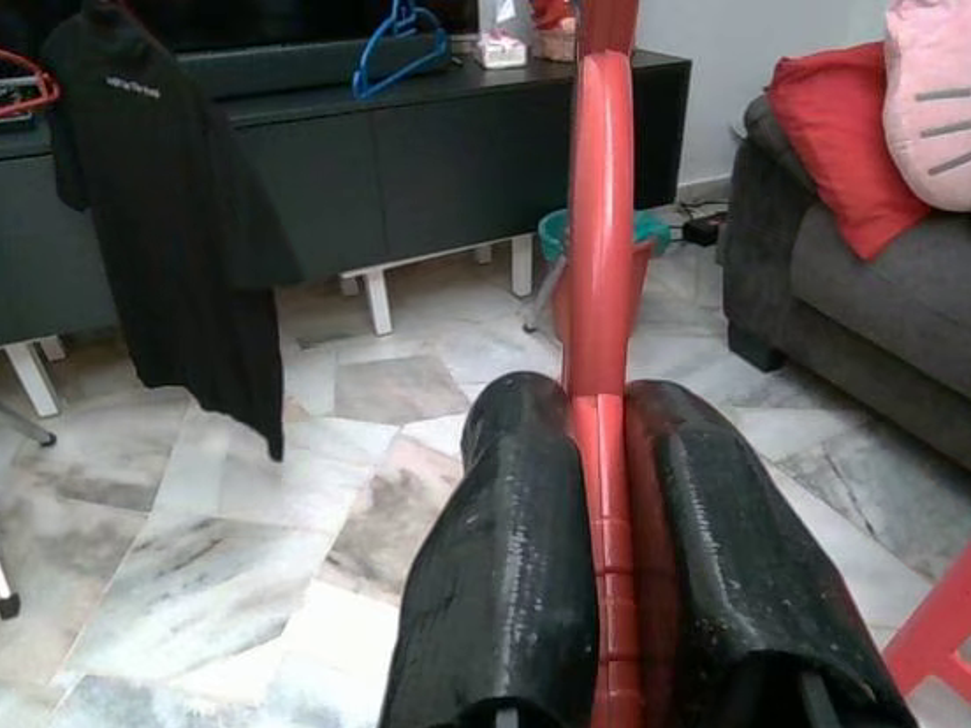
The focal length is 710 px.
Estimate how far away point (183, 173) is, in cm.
95.8
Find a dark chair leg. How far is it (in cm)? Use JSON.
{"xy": [746, 347], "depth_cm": 141.5}
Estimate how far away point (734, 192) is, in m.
1.329
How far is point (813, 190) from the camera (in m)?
1.150
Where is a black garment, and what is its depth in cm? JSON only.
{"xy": [196, 250], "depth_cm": 103.2}
